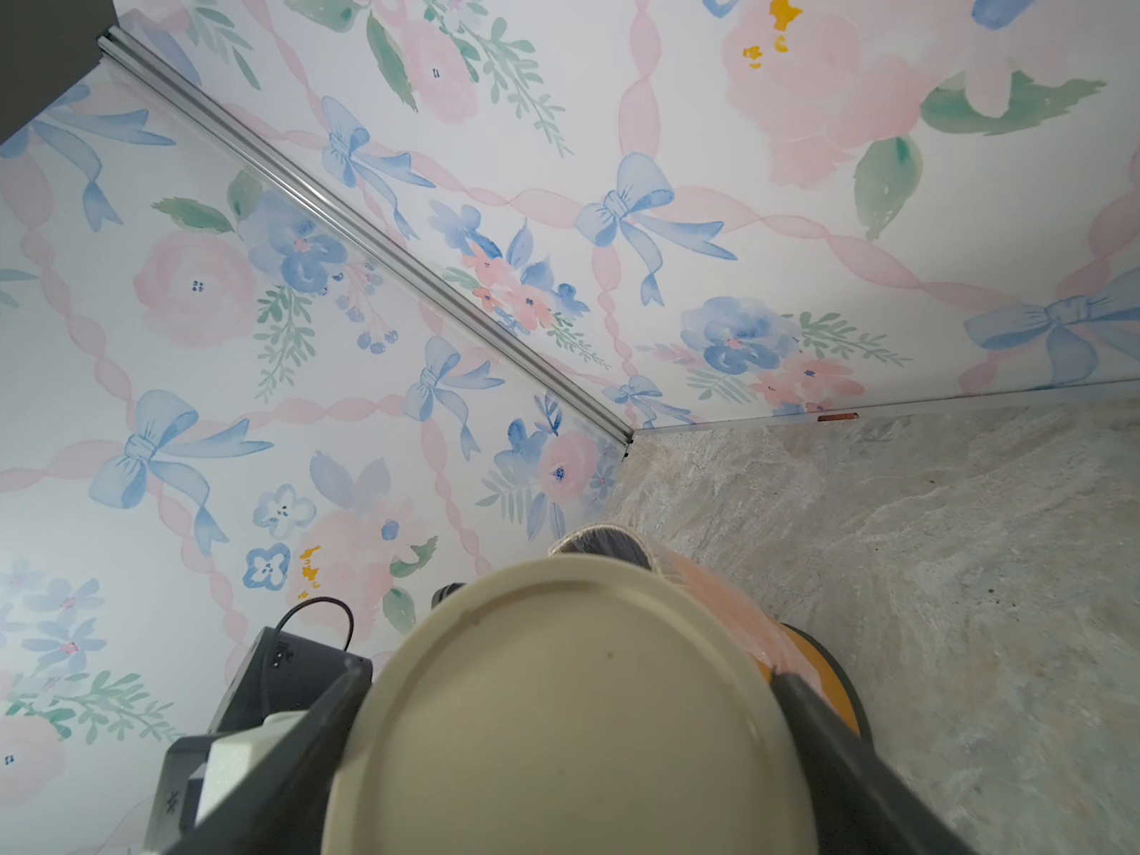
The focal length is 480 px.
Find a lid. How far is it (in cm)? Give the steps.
Location: (571, 717)
Edge pixels: (363, 705), (776, 705)
Apparent size = 776 − 363 = 413 px
Actual size ≈ 7.6 cm
Distance = focal length × actual size / apparent size = 480 × 7.6 / 413 = 8.8 cm
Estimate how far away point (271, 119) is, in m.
0.651
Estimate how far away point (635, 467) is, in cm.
90.9
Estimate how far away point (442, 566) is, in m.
0.807
